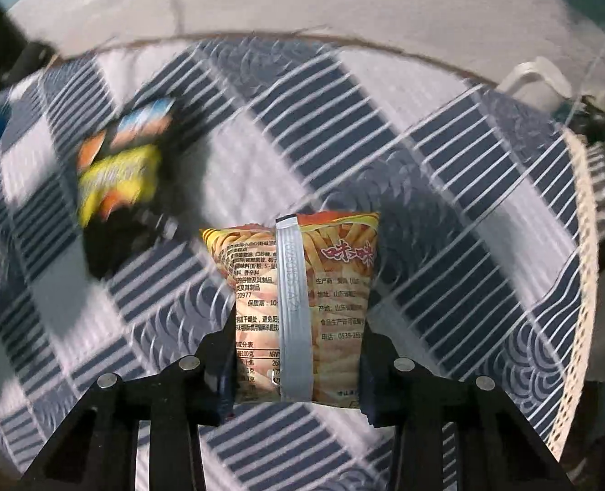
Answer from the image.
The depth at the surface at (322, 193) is 16.3 cm.
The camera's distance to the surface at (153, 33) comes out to 59.2 cm.
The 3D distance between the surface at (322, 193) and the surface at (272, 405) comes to 12.7 cm.
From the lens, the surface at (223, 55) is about 16.1 cm away.
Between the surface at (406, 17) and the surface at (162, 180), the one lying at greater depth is the surface at (406, 17).
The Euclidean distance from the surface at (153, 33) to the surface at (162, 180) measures 84.7 cm.
